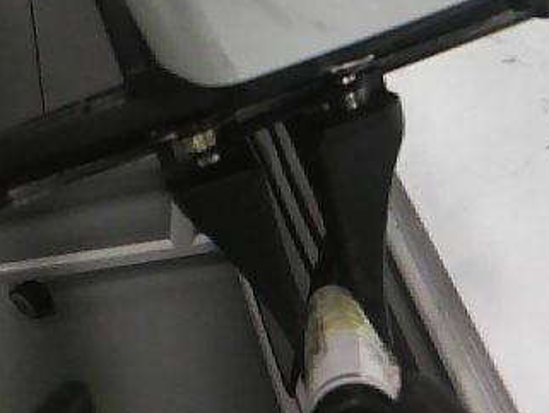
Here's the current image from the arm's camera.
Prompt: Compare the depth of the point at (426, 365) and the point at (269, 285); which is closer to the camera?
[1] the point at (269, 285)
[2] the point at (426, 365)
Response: [1]

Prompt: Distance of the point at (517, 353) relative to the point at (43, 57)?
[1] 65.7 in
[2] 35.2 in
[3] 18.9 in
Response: [2]

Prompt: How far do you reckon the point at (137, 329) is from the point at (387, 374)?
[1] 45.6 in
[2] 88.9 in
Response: [1]

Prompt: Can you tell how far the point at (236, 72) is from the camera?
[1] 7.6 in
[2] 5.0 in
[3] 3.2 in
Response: [2]

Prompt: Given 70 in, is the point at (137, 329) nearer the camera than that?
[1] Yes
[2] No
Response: [1]

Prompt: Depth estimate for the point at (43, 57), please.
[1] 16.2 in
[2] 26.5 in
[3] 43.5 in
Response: [3]

